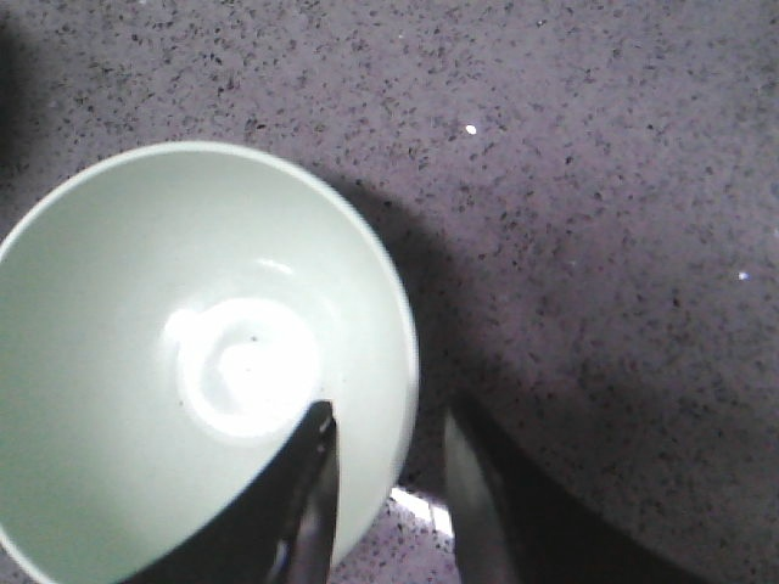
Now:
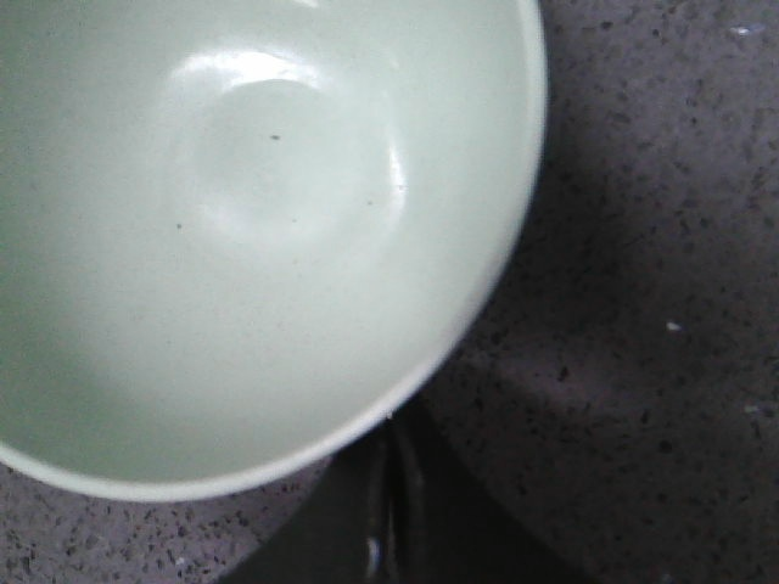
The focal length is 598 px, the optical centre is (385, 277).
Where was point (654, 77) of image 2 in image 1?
[512, 296]
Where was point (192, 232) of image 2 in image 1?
[186, 413]
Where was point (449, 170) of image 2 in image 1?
[366, 382]
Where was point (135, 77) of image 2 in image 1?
[145, 303]
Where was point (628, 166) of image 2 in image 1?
[496, 359]
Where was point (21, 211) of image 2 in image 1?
[63, 411]
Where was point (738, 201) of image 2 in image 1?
[570, 386]
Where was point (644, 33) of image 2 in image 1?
[505, 264]
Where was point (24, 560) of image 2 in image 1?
out of view
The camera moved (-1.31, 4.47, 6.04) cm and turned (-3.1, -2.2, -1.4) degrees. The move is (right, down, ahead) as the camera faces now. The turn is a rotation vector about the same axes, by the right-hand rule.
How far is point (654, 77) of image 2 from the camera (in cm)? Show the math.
Same point in image 1: (512, 296)
Lens distortion: small
Corrected for the turn = (512, 296) rotated by (3.1, 2.2, 1.4) degrees = (536, 267)
Disparity in y = 267 - 77 = 190 px
Pixels from centre = 267 - 277 = -10 px
Depth = (focal length × move down - pixels from centre × move ahead) / disparity = (598 × 4.47 - (-10) × 6.04) / 190 = (2673.06 - (-60.4)) / 190 = 2733.46 / 190 = 14.4 cm
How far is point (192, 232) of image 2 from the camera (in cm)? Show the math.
Same point in image 1: (186, 413)
Lens distortion: small
Corrected for the turn = (186, 413) rotated by (3.1, 2.2, 1.4) degrees = (210, 373)
Disparity in y = 373 - 232 = 141 px
Pixels from centre = 373 - 277 = 96 px
Depth = (focal length × move down - pixels from centre × move ahead) / disparity = (598 × 4.47 - 96 × 6.04) / 141 = (2673.06 - 579.84) / 141 = 2093.22 / 141 = 14.8 cm
